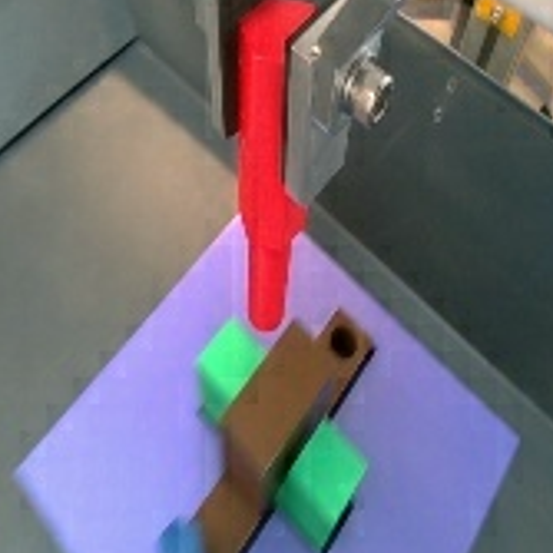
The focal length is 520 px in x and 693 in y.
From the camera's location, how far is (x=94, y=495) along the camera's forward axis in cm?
31.6

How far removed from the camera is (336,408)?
350 millimetres

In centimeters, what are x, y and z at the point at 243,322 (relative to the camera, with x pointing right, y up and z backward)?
(-2.4, -2.4, -36.9)

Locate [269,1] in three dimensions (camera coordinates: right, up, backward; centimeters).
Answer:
(-0.2, 5.7, -14.1)

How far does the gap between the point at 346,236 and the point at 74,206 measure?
250 millimetres

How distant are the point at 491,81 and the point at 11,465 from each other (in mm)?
393

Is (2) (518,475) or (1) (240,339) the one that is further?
(2) (518,475)

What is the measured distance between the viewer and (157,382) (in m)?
0.347

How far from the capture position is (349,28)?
0.362 ft

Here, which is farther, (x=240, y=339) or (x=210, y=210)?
(x=210, y=210)

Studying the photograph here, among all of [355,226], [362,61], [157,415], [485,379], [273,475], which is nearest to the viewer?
[362,61]

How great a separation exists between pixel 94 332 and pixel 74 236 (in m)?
0.077

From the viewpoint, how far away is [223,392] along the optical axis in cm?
29.3

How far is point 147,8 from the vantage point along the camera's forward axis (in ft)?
1.723

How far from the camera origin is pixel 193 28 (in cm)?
49.1

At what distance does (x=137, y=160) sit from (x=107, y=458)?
239 millimetres

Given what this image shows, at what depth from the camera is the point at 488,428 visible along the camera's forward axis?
35.1 cm

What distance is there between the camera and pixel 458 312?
0.432 m

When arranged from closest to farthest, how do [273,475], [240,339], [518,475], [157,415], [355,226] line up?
[273,475] < [240,339] < [157,415] < [518,475] < [355,226]

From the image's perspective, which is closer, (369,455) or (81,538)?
(81,538)

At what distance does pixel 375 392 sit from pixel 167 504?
0.147 m

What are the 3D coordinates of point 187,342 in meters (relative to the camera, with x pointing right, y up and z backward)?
(-0.063, -0.034, -0.360)

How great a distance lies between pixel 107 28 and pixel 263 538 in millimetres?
424
